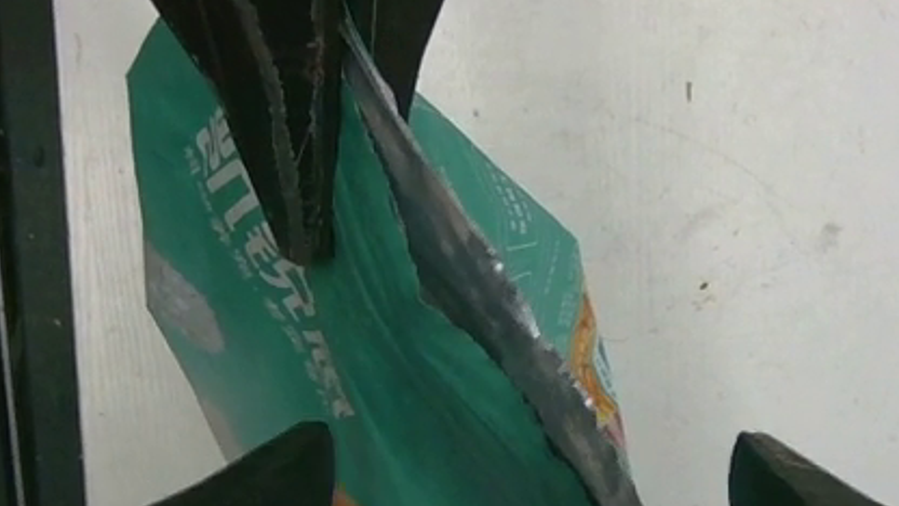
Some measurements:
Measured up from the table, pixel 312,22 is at 37.6 cm.
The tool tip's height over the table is 33.5 cm.
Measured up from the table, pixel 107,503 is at 0.0 cm.
